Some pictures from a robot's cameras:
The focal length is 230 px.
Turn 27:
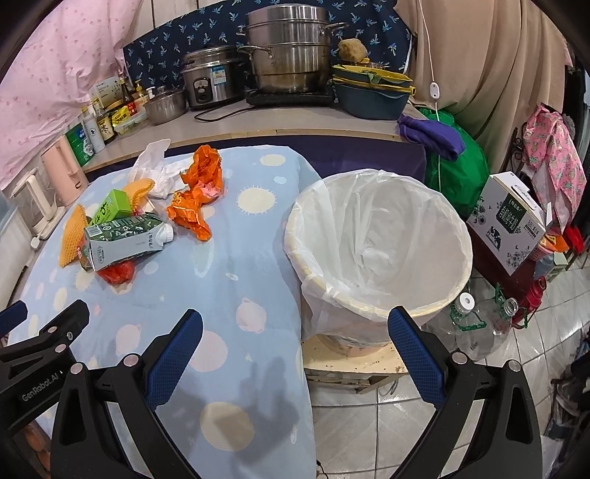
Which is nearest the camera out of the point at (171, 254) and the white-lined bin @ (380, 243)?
The point at (171, 254).
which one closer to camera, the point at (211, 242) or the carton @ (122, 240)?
The carton @ (122, 240).
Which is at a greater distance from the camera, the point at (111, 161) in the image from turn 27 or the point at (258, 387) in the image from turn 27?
The point at (111, 161) in the image from turn 27.
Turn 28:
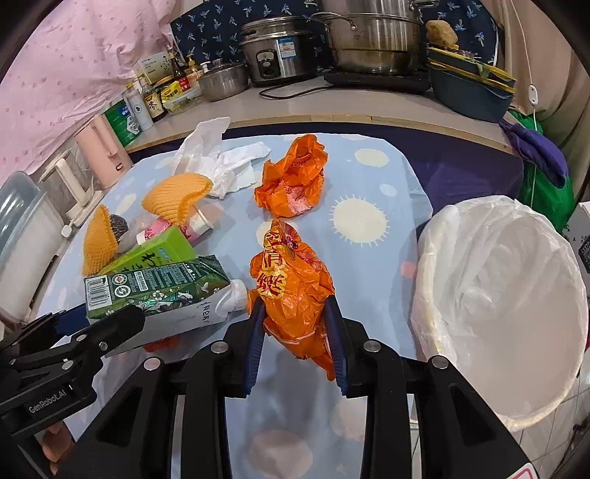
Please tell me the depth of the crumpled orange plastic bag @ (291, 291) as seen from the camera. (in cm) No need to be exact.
12 centimetres.
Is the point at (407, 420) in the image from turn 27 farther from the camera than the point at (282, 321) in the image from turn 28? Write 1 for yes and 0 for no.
1
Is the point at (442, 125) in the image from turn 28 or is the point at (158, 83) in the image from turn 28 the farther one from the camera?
The point at (158, 83) in the image from turn 28.
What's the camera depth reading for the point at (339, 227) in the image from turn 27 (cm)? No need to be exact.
40 centimetres.
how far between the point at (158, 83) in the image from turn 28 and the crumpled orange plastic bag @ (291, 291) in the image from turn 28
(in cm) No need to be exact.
117 centimetres.
